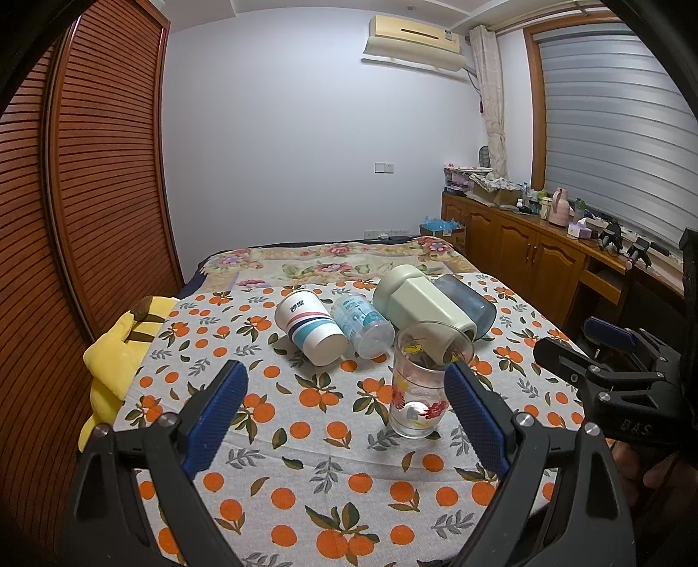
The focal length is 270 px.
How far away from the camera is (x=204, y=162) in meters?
1.770

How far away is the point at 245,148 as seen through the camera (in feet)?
5.942

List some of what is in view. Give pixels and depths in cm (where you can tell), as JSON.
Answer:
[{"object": "upright glass cup", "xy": [421, 387]}, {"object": "bed", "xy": [331, 257], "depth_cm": 137.5}, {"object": "air conditioner", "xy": [415, 39]}, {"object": "orange-print cloth", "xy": [305, 436], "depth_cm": 23.3}]

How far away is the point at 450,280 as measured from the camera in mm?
397

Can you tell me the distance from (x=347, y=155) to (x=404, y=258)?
117.9 centimetres

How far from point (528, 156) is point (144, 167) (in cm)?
252.2

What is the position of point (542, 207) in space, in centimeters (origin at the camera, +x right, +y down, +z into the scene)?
(135.5, -57.2, 143.8)

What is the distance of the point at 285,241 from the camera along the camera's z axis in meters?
2.243

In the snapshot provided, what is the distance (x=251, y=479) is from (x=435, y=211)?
8.457 feet

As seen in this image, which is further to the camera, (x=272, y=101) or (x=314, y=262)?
(x=272, y=101)

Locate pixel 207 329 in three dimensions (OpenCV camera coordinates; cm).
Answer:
(-21.9, 6.2, 37.9)

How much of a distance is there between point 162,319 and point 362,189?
197.3 centimetres

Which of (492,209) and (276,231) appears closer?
(492,209)

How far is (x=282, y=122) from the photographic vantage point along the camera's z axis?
1.778m

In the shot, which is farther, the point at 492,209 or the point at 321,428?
the point at 492,209

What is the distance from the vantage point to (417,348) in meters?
0.227

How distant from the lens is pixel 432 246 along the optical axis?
148.6 cm

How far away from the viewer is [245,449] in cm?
21.2
